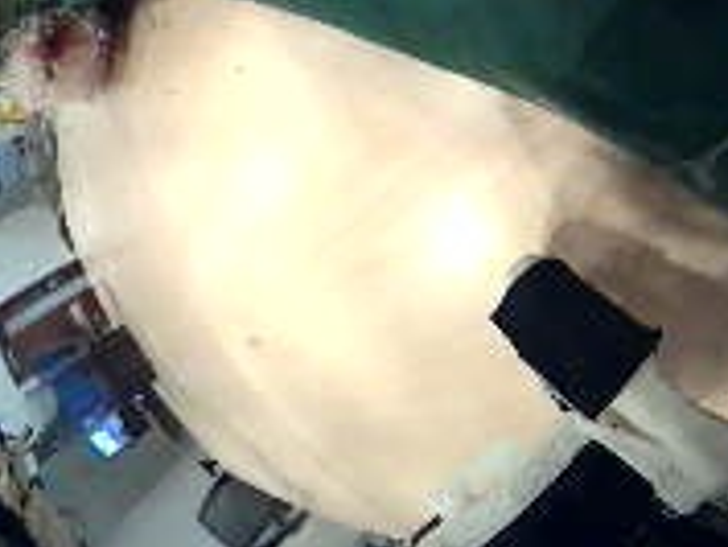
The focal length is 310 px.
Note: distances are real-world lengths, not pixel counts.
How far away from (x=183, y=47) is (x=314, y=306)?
0.113 meters

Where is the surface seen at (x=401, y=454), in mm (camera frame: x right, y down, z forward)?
(14, 90, 145)

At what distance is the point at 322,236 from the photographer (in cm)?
9.6

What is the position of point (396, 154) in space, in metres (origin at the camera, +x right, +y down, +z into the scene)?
(0.007, -0.028, 0.069)

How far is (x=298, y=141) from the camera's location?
0.276ft

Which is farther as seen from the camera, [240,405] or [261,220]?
[240,405]

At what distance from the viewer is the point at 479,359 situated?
0.286 ft

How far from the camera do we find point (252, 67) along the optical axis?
8.1cm

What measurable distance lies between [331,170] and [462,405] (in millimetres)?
87

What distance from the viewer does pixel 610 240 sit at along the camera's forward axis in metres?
0.051

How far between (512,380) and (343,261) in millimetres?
62

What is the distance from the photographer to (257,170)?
0.327 ft

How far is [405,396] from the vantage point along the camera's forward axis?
0.116 meters

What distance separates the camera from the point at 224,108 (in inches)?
3.77

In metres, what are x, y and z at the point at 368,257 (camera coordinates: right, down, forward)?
(0.001, -0.005, 0.090)

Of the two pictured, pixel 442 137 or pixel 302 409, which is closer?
pixel 442 137

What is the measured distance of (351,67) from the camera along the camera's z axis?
6.5cm

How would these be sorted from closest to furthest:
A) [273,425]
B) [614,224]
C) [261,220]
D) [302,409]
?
[614,224], [261,220], [302,409], [273,425]

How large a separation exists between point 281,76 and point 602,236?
0.301 feet

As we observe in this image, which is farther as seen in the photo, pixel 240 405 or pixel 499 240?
pixel 240 405

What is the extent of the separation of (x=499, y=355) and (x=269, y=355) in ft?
0.387

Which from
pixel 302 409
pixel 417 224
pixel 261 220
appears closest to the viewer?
pixel 417 224

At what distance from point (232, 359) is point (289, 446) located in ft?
0.295
